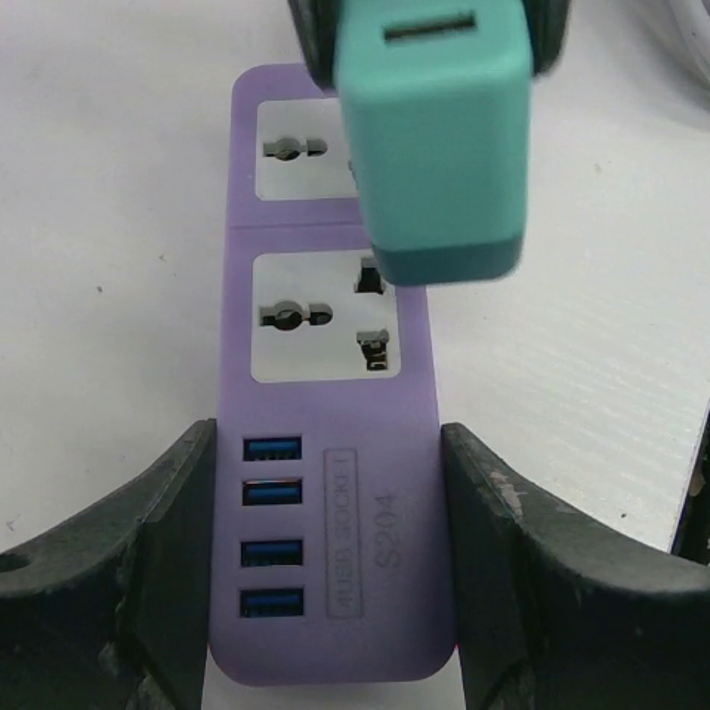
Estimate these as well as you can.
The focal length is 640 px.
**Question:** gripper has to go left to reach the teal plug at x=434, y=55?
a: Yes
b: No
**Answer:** b

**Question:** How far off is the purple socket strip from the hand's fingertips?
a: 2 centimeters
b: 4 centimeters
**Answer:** b

